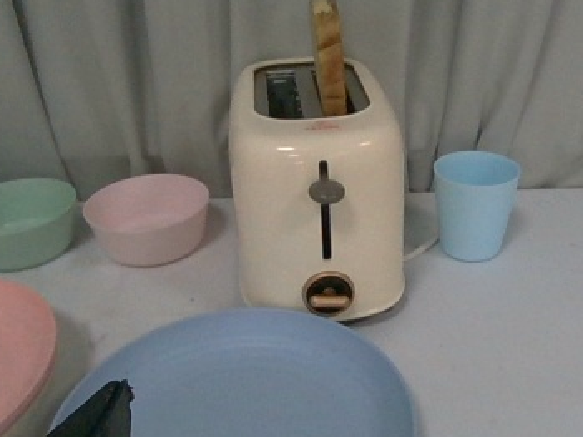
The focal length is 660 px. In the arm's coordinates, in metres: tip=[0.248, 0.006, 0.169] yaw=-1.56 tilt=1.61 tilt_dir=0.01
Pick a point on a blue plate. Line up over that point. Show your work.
Blue plate: pixel (274, 426)
Spot straight below the gripper: below the image
Error right in the image: about -0.046 m
Error up in the image: about 0.251 m
Image right, in the arm's axes = (cos(yaw), sin(yaw)) = (cos(-1.56), sin(-1.56)) = (0.011, -1.000)
Image up, in the arm's axes = (-sin(yaw), cos(yaw)) = (1.000, 0.011)
Move = error right * image right + error up * image up = -0.046 * (0.011, -1.000) + 0.251 * (1.000, 0.011) = (0.250, 0.049) m
New position = tip + move = (0.248, 0.006) + (0.250, 0.049) = (0.498, 0.055) m
Distance to move = sqrt(0.250^2 + 0.049^2) = 0.255 m
Already lined up (within 0.02 m)? 0.255 >= 0.02, so no
